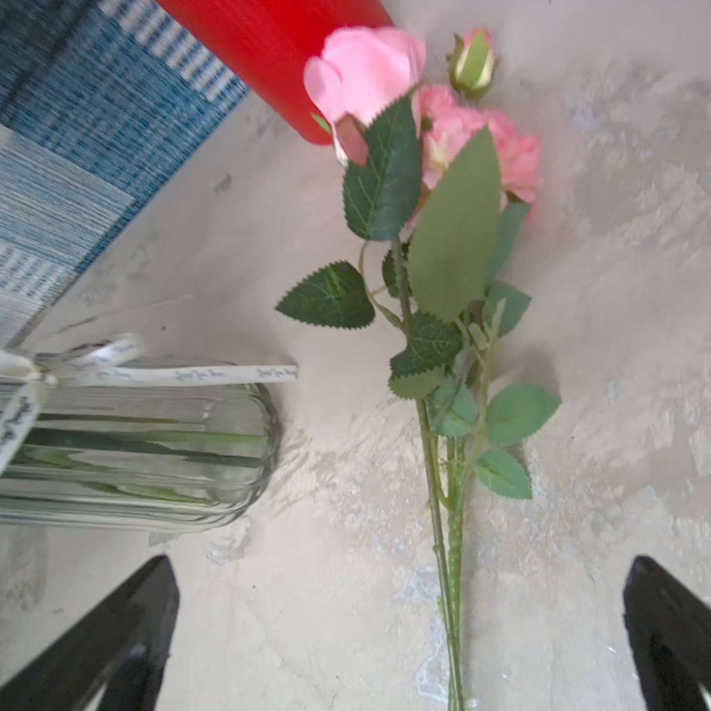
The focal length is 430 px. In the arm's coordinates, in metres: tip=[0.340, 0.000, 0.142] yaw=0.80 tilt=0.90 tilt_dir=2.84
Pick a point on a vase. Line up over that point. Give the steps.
Vase: pixel (128, 457)
Going straight down, the gripper lands at: (549, 539)
Offset right in the picture ≈ -0.186 m
Offset up in the picture ≈ 0.033 m
Picture right, in the arm's axes = (cos(yaw), sin(yaw)) = (cos(0.80), sin(0.80)) = (0.697, 0.717)
Picture up, in the arm's axes = (-sin(yaw), cos(yaw)) = (-0.717, 0.697)
Move = offset right × picture right + offset up × picture up = -0.186 × (0.697, 0.717) + 0.033 × (-0.717, 0.697) = (-0.153, -0.110) m
New position = tip + move = (0.340, 0.000) + (-0.153, -0.110) = (0.187, -0.110) m
Distance to move = √((-0.153)² + (-0.110)²) = 0.188 m
Already lined up (within 0.02 m)? 0.188 ≥ 0.02, so no
